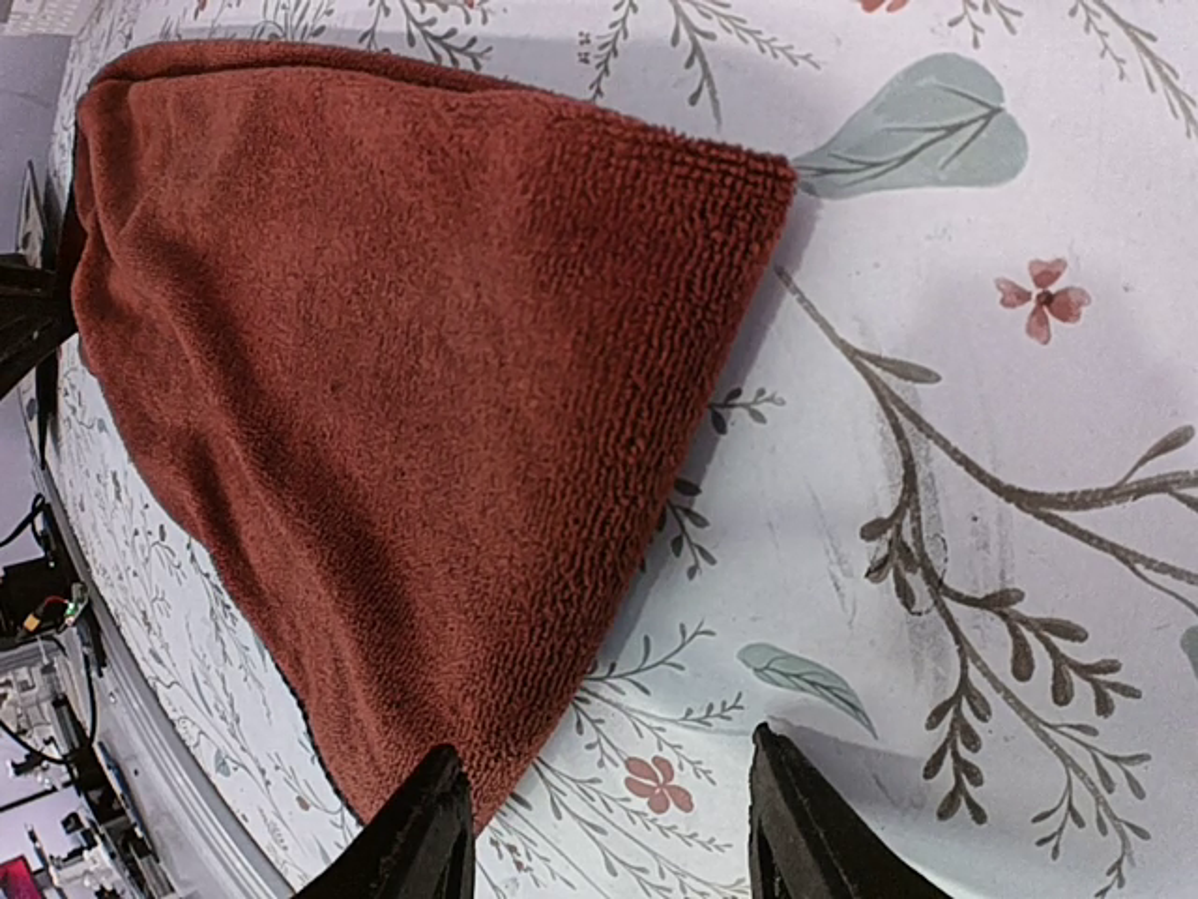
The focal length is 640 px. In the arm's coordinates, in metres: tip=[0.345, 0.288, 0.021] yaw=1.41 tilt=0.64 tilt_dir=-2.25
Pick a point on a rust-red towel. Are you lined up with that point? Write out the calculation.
Rust-red towel: pixel (409, 313)
Spot straight below the gripper: (654, 729)
Gap right in the image ~ -0.043 m
Gap up in the image ~ 0.073 m
Image right, in the arm's axes = (cos(yaw), sin(yaw)) = (cos(1.41), sin(1.41)) = (0.160, 0.987)
Image up, in the arm's axes = (-sin(yaw), cos(yaw)) = (-0.987, 0.160)
Move = gap right * image right + gap up * image up = -0.043 * (0.160, 0.987) + 0.073 * (-0.987, 0.160) = (-0.079, -0.031) m
Target = tip + move = (0.345, 0.288) + (-0.079, -0.031) = (0.266, 0.257) m
Distance to move = sqrt((-0.079)**2 + (-0.031)**2) = 0.085 m
Lined up (within 0.02 m)? 0.085 >= 0.02, so no
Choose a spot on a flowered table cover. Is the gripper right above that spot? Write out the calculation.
Flowered table cover: pixel (921, 562)
Spot straight below the gripper: (654, 729)
Gap right in the image ~ 0.042 m
Gap up in the image ~ 0.037 m
Image right, in the arm's axes = (cos(yaw), sin(yaw)) = (cos(1.41), sin(1.41)) = (0.160, 0.987)
Image up, in the arm's axes = (-sin(yaw), cos(yaw)) = (-0.987, 0.160)
Move = gap right * image right + gap up * image up = 0.042 * (0.160, 0.987) + 0.037 * (-0.987, 0.160) = (-0.030, 0.047) m
Target = tip + move = (0.345, 0.288) + (-0.030, 0.047) = (0.315, 0.335) m
Distance to move = sqrt((-0.030)**2 + 0.047**2) = 0.056 m
Lined up (within 0.02 m)? 0.056 >= 0.02, so no
